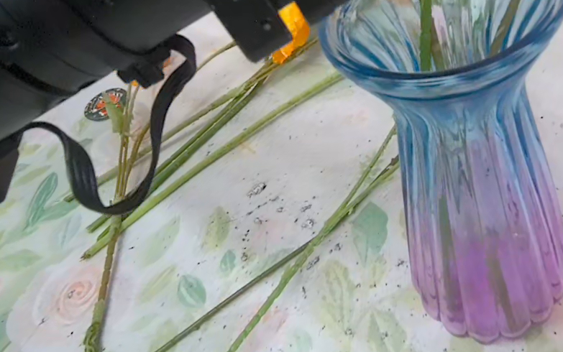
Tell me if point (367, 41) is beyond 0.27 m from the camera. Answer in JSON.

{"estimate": false}

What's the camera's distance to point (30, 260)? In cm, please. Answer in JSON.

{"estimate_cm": 53.4}

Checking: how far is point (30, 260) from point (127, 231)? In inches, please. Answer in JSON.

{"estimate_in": 3.6}

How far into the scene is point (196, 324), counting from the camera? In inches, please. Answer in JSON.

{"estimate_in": 16.1}

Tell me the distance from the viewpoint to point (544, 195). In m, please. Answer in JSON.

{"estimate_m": 0.228}

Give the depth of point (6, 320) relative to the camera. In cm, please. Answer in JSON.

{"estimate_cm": 49.9}

